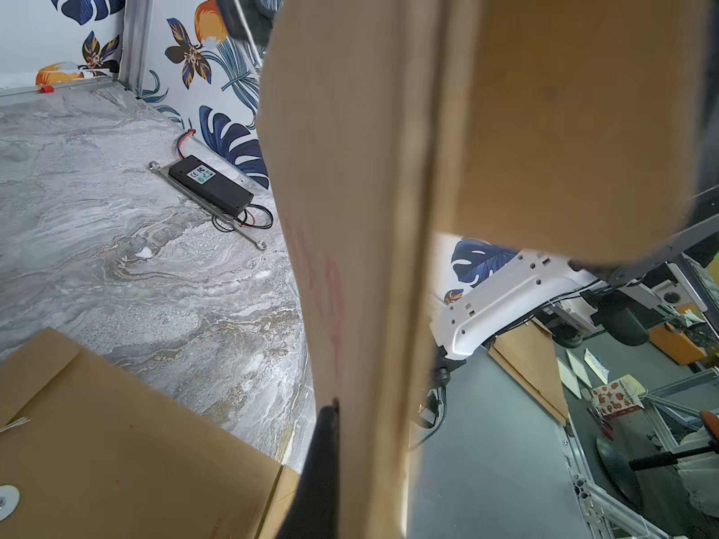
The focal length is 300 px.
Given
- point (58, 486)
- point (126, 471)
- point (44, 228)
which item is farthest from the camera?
point (44, 228)

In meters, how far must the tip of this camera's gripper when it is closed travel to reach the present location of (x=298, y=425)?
0.359

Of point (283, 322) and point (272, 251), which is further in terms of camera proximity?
point (272, 251)

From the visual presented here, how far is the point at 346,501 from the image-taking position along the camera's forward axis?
2.52 inches

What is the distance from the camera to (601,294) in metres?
0.358

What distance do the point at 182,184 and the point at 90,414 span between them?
14.48 inches

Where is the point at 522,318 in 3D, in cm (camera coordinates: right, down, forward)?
(21.4, 6.0, 41.7)

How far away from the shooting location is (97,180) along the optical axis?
17.36 inches

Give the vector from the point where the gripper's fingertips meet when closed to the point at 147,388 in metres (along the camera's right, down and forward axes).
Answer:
(-0.235, 0.080, 0.236)

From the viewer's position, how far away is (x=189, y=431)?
1.100 ft

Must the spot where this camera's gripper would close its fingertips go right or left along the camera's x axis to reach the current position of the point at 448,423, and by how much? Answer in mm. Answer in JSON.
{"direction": "right", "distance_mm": 166}

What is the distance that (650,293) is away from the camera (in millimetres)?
325

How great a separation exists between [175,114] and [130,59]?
4.93 inches

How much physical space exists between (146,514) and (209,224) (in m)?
0.383

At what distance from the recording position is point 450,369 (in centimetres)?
47.3

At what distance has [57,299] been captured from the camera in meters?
0.330

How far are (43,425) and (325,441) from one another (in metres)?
0.356

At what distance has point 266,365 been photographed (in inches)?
17.09

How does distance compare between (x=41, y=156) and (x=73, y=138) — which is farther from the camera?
(x=73, y=138)

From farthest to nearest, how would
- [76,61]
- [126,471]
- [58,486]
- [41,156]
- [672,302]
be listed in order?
[76,61] > [41,156] > [672,302] > [126,471] > [58,486]

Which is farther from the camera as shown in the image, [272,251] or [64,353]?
[272,251]

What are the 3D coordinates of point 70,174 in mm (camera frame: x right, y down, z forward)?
(-433, -133, 420)

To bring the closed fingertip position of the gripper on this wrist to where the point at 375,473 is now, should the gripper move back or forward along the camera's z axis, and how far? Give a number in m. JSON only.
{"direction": "back", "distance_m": 0.027}

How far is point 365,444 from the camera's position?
0.076 m

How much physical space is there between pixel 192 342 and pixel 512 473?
602 mm

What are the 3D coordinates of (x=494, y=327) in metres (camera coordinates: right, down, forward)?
(0.183, 0.073, 0.427)

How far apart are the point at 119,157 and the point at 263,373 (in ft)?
1.395
